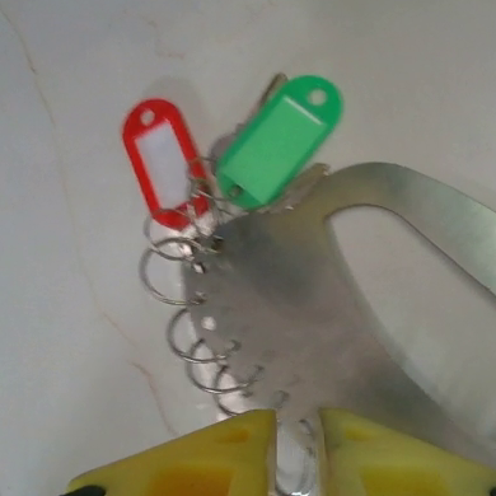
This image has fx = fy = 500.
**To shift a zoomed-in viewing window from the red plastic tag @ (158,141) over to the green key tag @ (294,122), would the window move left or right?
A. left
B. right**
B

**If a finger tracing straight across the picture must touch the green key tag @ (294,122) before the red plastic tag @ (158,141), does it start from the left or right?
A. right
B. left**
A

